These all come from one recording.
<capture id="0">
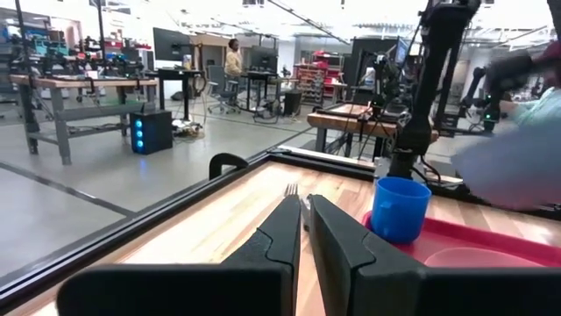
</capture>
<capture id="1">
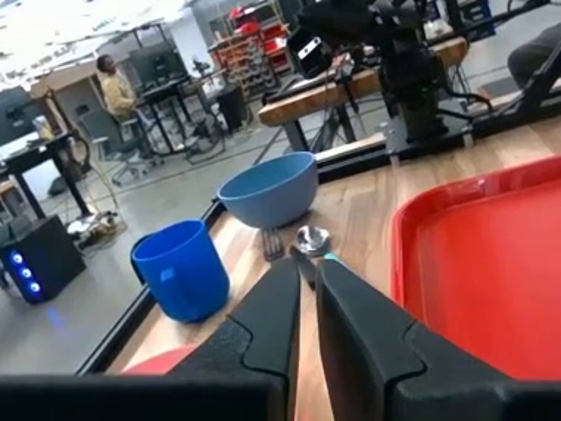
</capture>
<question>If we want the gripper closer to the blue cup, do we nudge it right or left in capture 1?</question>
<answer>left</answer>
